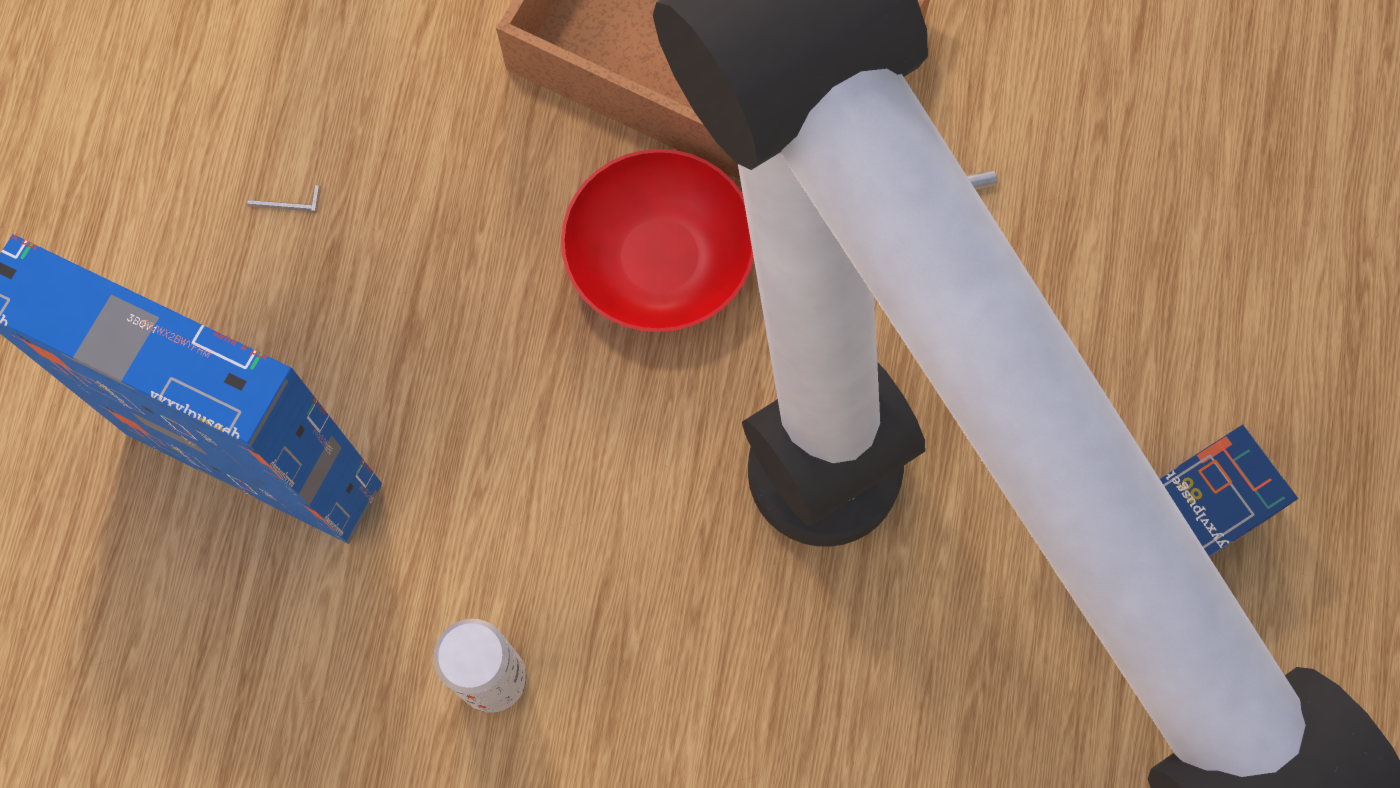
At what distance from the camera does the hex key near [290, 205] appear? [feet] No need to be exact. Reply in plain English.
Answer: Roughly 5 ft.
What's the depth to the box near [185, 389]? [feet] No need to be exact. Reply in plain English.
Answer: The camera is 4 ft from the box near [185, 389].
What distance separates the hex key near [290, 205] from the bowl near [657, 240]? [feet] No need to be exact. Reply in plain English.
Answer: About 1 ft, straight-line.
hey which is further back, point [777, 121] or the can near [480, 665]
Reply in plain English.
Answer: The can near [480, 665] is further away.
